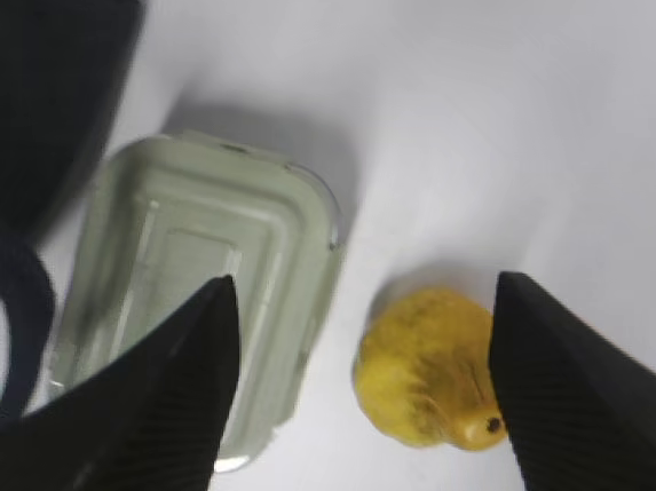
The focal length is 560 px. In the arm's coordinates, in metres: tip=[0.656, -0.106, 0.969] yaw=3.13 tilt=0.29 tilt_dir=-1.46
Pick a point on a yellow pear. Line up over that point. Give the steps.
Yellow pear: pixel (424, 370)
Going straight down, the gripper lands at: (369, 197)
Offset right in the picture ≈ 0.024 m
Offset up in the picture ≈ -0.064 m
Picture right, in the arm's axes = (cos(yaw), sin(yaw)) = (cos(3.13), sin(3.13)) = (-1.000, 0.012)
Picture up, in the arm's axes = (-sin(yaw), cos(yaw)) = (-0.012, -1.000)
Move = offset right × picture right + offset up × picture up = 0.024 × (-1.000, 0.012) + (-0.064) × (-0.012, -1.000) = (-0.023, 0.064) m
Target = tip + move = (0.656, -0.106) + (-0.023, 0.064) = (0.633, -0.042) m
Length of the move = √((-0.023)² + 0.064²) = 0.068 m
Lined up already (within 0.02 m)? 0.068 ≥ 0.02, so no
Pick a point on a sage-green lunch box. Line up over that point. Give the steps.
Sage-green lunch box: pixel (195, 275)
Going straight down, the gripper lands at: (369, 197)
Offset right in the picture ≈ -0.071 m
Offset up in the picture ≈ -0.022 m
Picture right, in the arm's axes = (cos(yaw), sin(yaw)) = (cos(3.13), sin(3.13)) = (-1.000, 0.012)
Picture up, in the arm's axes = (-sin(yaw), cos(yaw)) = (-0.012, -1.000)
Move = offset right × picture right + offset up × picture up = -0.071 × (-1.000, 0.012) + (-0.022) × (-0.012, -1.000) = (0.071, 0.021) m
Target = tip + move = (0.656, -0.106) + (0.071, 0.021) = (0.727, -0.085) m
Length of the move = √(0.071² + 0.021²) = 0.074 m
Lined up already (within 0.02 m)? 0.074 ≥ 0.02, so no
